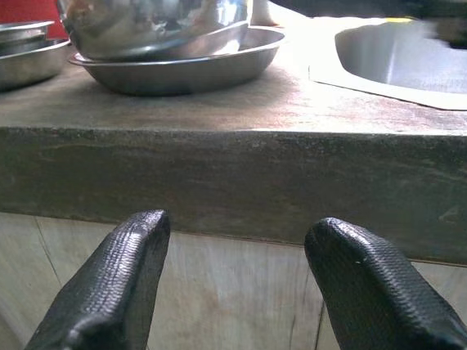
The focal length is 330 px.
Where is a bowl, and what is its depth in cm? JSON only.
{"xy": [113, 30], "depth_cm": 22.2}
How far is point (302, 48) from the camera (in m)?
0.373
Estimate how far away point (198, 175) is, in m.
0.201
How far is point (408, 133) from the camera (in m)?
0.160
